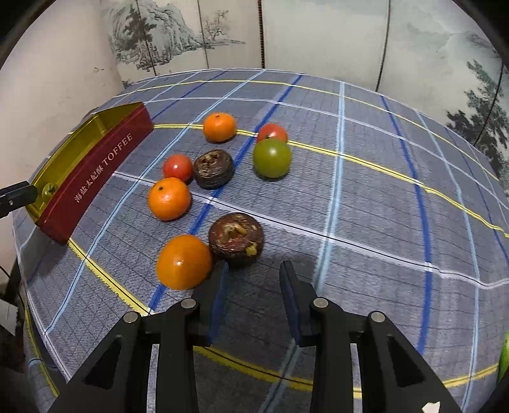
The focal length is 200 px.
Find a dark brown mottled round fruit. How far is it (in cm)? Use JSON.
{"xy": [235, 237], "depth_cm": 12.5}
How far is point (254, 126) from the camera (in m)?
0.235
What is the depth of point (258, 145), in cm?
16.3
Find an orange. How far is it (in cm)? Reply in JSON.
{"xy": [184, 261], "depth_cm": 10.9}
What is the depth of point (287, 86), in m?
0.327
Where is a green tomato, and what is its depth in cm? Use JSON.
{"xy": [271, 154], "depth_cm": 15.7}
